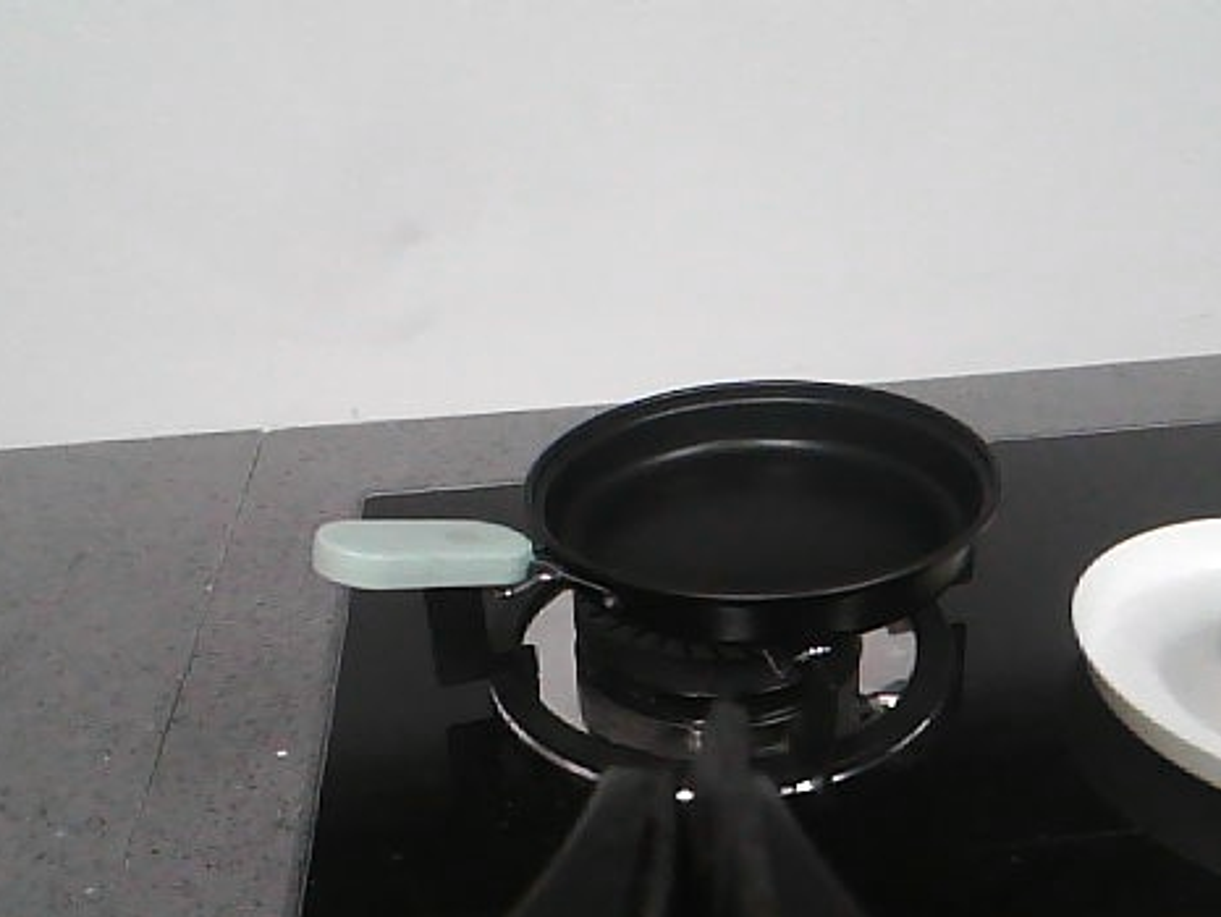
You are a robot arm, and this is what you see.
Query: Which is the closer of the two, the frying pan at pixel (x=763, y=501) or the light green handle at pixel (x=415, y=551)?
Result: light green handle
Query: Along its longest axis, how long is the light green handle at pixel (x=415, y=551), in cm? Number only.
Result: 6.4
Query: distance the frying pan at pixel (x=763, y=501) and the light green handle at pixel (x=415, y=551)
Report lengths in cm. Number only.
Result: 17.4
